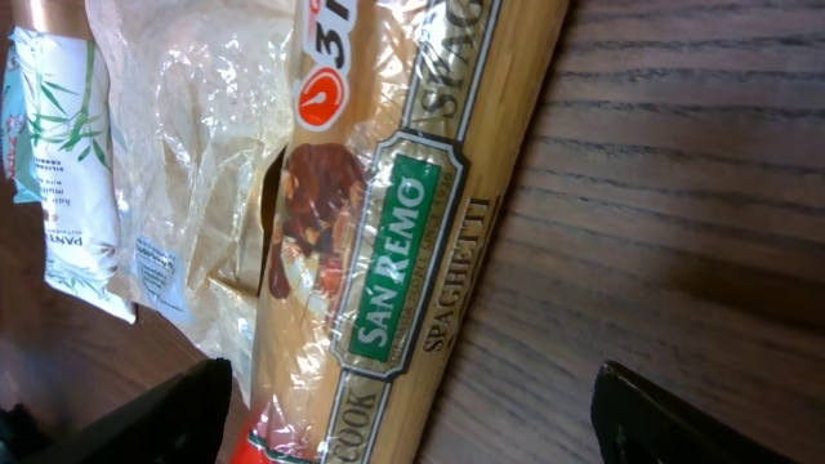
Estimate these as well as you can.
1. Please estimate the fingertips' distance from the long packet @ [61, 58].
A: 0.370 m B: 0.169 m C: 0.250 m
C
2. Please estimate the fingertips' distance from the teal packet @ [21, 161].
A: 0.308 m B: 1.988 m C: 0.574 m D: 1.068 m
A
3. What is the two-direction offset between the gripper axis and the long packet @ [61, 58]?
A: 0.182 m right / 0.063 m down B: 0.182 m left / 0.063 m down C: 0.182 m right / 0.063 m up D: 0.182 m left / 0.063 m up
D
